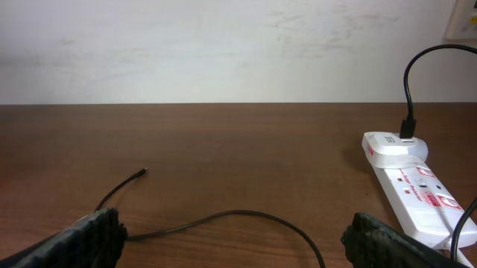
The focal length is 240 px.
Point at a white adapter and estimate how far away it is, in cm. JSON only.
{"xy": [428, 209], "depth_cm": 26.9}
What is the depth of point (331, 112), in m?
0.557
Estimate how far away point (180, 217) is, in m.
0.317
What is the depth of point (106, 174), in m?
0.408
